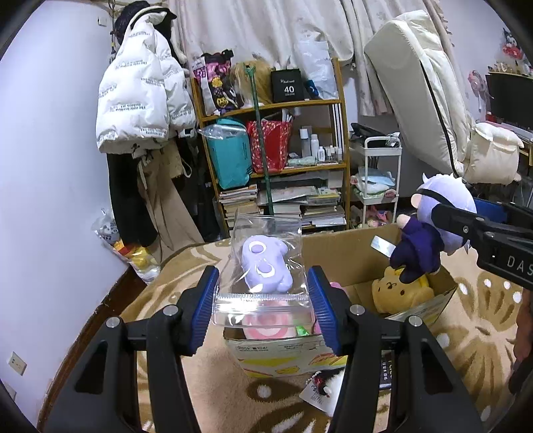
Copying the photo's arrangement of the lilac toy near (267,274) and the yellow plush onto a shelf, which side would the yellow plush occupy, left or right?
Right.
In a horizontally flipped copy of this photo, which side would the yellow plush be on compared with the lilac toy, left or right?
Left.
If the camera may only move in a straight line, which of the yellow plush or the lilac toy is the shorter trip to bump?
The lilac toy.
If a lamp at the camera lit two equally pale objects, which would get more light, the yellow plush or the lilac toy?
The lilac toy.
